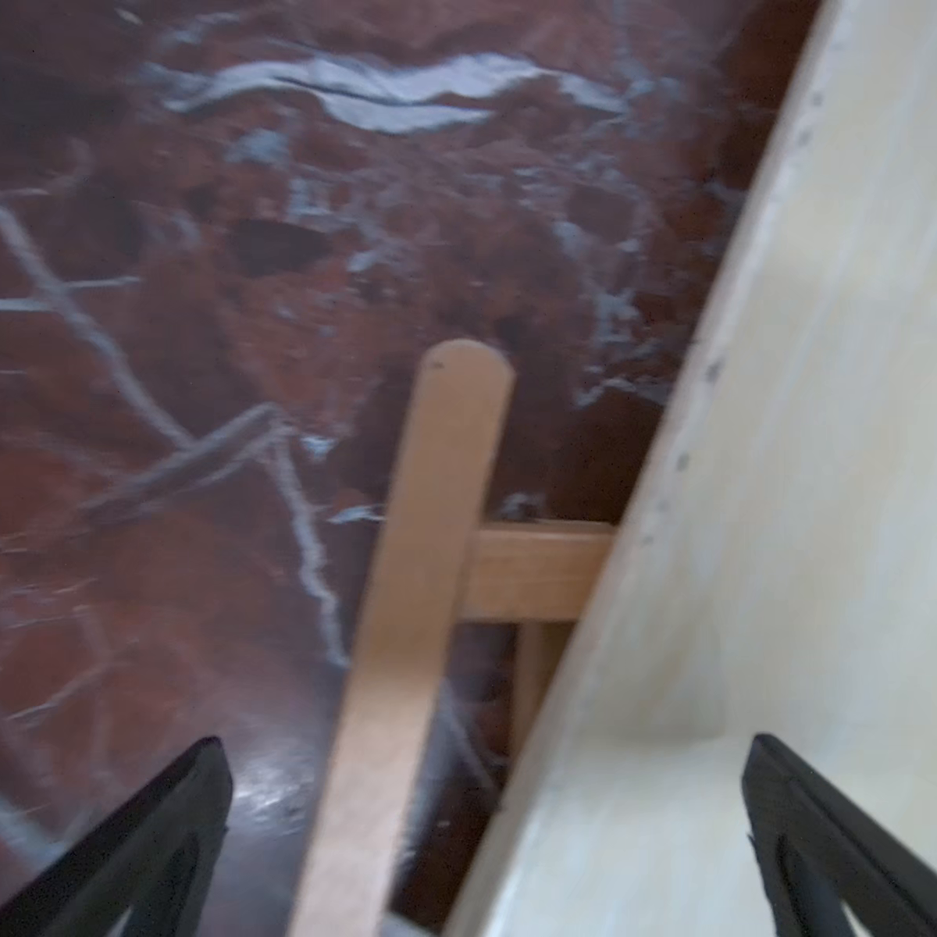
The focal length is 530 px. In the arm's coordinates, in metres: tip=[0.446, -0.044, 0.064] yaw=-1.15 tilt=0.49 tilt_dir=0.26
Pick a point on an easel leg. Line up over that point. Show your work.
Easel leg: pixel (413, 607)
Where the gripper would land: (470, 663)
Gap right in the image ~ -0.014 m
Gap up in the image ~ 0.024 m
Image right, in the arm's axes = (cos(yaw), sin(yaw)) = (cos(-1.15), sin(-1.15)) = (0.408, -0.913)
Image up, in the arm's axes = (-sin(yaw), cos(yaw)) = (0.913, 0.408)
Move = gap right * image right + gap up * image up = -0.014 * (0.408, -0.913) + 0.024 * (0.913, 0.408) = (0.016, 0.023) m
New position = tip + move = (0.446, -0.044) + (0.016, 0.023) = (0.462, -0.021) m
Length of the move = sqrt(0.016**2 + 0.023**2) = 0.028 m
Lined up before the move (within 0.02 m)? 0.028 >= 0.02, so no
